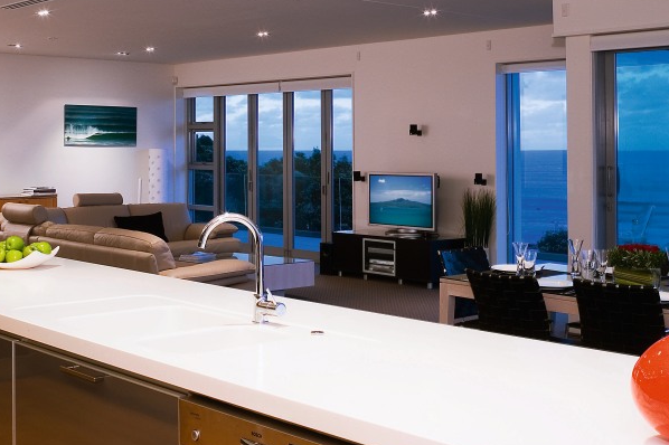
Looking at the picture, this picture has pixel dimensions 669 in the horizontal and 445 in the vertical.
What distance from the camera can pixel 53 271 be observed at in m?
4.14

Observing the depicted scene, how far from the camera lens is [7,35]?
33.6 feet

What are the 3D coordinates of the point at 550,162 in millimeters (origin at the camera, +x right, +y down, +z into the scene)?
(2209, -614, 9731)

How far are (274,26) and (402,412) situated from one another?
26.5ft

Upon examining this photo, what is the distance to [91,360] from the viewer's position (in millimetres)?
2581

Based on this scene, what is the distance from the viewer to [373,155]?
441 inches

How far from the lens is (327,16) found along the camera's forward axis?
8716 millimetres

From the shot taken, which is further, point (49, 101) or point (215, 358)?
point (49, 101)

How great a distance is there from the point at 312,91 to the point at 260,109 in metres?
1.01

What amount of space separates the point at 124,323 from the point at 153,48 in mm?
9216

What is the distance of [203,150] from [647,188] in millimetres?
7724

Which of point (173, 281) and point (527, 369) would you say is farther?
point (173, 281)

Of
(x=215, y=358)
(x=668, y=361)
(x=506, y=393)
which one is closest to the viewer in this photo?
(x=668, y=361)

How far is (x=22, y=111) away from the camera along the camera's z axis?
12246 mm

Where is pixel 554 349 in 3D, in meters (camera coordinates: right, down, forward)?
(0.55, 0.32, 2.42)

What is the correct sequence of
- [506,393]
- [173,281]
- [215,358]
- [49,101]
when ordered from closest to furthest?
[506,393] < [215,358] < [173,281] < [49,101]

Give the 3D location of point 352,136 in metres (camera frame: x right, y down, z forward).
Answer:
(0.22, -1.03, 11.44)

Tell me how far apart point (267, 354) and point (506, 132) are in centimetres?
790

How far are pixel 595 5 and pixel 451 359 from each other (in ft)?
18.6

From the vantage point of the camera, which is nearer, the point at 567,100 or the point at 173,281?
the point at 173,281

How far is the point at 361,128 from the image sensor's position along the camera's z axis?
36.9 feet

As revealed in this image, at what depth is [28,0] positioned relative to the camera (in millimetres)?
7906

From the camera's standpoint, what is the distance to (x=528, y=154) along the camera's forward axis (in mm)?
9915
